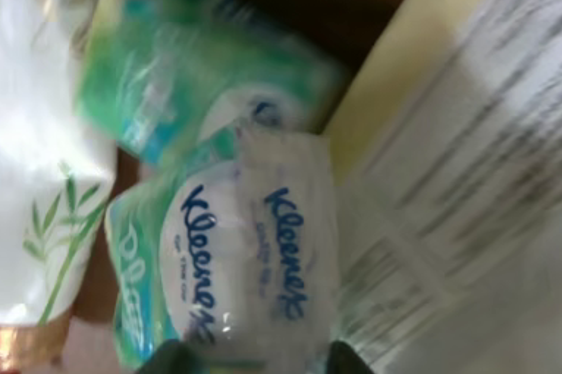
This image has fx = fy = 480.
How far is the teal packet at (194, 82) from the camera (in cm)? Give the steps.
Physical span ≈ 5.2 cm
Endpoints: (152, 163), (237, 2)
Span in the image = sqrt((237 - 152)^2 + (163 - 2)^2) = 182 px
Depth = focal length * physical span / span in the image = 480 * 5.2 / 182 = 13.7 cm
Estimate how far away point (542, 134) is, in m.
0.09
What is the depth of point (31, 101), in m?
0.16
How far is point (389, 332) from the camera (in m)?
0.10
